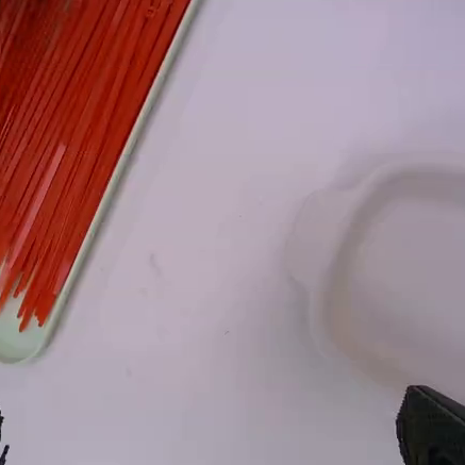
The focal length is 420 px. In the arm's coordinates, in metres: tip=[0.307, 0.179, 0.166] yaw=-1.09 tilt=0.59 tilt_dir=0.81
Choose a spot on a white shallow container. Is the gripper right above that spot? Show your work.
White shallow container: pixel (413, 260)
Where the gripper would land: (265, 339)
Offset right in the picture ≈ 0.098 m
Offset up in the picture ≈ 0.052 m
Picture right, in the arm's axes = (cos(yaw), sin(yaw)) = (cos(-1.09), sin(-1.09)) = (0.462, -0.887)
Picture up, in the arm's axes = (-sin(yaw), cos(yaw)) = (0.887, 0.462)
Move = offset right × picture right + offset up × picture up = 0.098 × (0.462, -0.887) + 0.052 × (0.887, 0.462) = (0.091, -0.063) m
Target = tip + move = (0.307, 0.179) + (0.091, -0.063) = (0.398, 0.116) m
Distance to move = √(0.091² + (-0.063)²) = 0.111 m
Lined up (within 0.02 m)? 0.111 ≥ 0.02, so no
